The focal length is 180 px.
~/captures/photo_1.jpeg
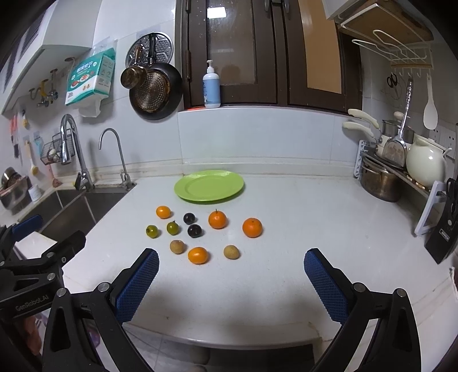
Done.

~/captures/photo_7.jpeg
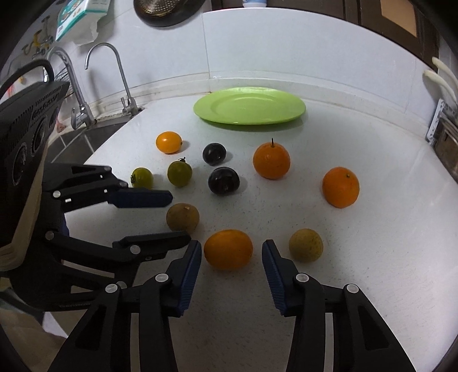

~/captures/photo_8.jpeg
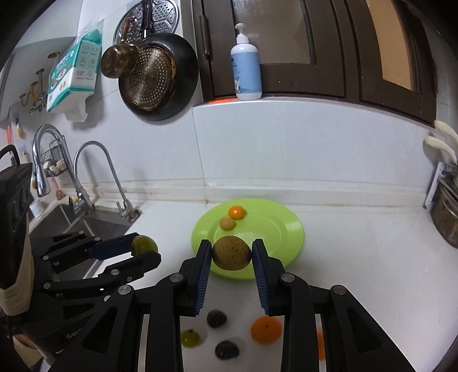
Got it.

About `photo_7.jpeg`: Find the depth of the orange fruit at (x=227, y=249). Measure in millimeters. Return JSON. {"answer_mm": 111}
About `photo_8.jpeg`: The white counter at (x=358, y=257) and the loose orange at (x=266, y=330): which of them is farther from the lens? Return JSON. {"answer": "white counter"}
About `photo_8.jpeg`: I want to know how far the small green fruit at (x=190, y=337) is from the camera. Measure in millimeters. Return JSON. {"answer_mm": 168}
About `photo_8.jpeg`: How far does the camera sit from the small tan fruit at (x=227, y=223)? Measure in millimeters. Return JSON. {"answer_mm": 358}
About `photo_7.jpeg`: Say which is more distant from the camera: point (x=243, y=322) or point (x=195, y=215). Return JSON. {"answer": "point (x=195, y=215)"}
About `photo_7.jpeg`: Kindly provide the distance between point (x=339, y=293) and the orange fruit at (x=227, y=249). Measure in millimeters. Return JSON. {"answer_mm": 73}
